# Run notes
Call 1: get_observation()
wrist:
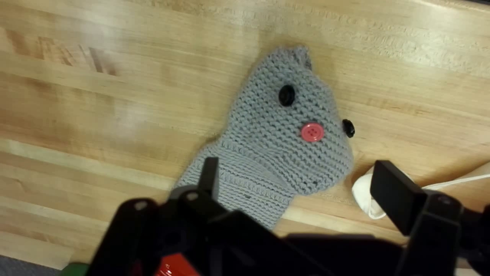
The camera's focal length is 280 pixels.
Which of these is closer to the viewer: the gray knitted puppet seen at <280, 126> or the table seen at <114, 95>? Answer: the gray knitted puppet
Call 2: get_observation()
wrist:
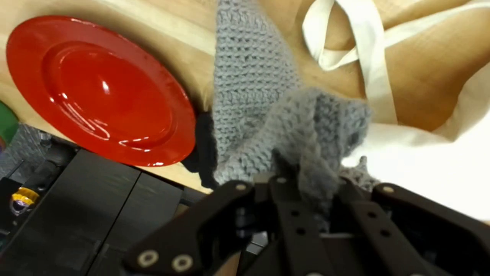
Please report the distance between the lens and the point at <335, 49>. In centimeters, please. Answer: approx. 28.0 cm
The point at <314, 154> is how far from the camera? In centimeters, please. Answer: approx. 12.2 cm
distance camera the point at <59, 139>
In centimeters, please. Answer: approx. 230.1 cm
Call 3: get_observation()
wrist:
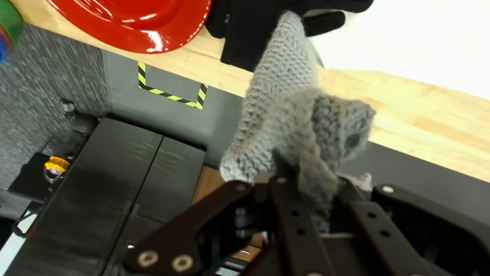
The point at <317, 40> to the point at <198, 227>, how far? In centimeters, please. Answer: approx. 29.8 cm
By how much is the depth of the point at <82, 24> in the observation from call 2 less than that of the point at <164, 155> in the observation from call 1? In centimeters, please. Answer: 6.5 cm
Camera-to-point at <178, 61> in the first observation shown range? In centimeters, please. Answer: approx. 28.1 cm
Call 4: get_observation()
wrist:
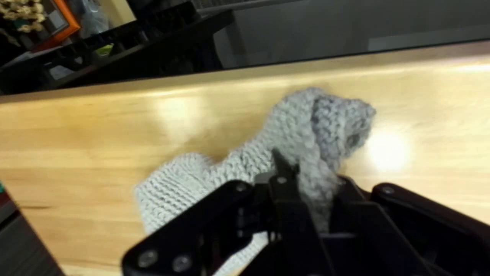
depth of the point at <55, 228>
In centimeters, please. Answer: approx. 39.8 cm
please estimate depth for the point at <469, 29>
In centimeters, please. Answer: approx. 98.4 cm
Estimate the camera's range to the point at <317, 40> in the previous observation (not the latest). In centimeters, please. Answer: approx. 33.3 cm
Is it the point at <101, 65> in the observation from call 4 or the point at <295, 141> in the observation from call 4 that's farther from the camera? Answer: the point at <101, 65> in the observation from call 4
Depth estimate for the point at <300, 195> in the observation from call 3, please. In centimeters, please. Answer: approx. 11.5 cm
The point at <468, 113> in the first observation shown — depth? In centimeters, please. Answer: approx. 26.6 cm
